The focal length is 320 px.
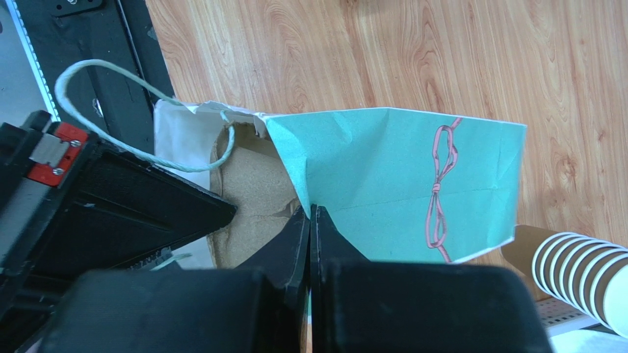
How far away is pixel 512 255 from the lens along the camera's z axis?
469mm

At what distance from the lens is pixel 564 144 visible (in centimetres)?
49.5

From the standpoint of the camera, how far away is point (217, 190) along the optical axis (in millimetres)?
176

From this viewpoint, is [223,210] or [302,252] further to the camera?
[223,210]

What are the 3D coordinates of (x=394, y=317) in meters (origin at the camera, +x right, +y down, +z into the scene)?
(0.008, 0.014, 0.031)

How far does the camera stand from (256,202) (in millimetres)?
179

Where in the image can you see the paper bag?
[398, 184]

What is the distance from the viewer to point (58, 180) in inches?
3.97

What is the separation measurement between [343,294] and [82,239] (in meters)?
0.130

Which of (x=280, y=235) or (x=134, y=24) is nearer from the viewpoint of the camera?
(x=280, y=235)

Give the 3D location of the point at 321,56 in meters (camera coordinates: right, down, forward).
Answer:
(0.017, -0.170, 0.450)

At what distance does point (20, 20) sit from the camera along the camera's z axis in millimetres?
409

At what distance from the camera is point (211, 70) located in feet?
1.446

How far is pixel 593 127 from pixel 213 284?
0.657 metres

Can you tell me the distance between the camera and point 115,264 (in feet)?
0.444

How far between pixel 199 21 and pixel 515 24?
46.1 cm

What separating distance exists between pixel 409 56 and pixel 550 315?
1.417 feet

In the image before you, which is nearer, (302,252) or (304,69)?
(302,252)
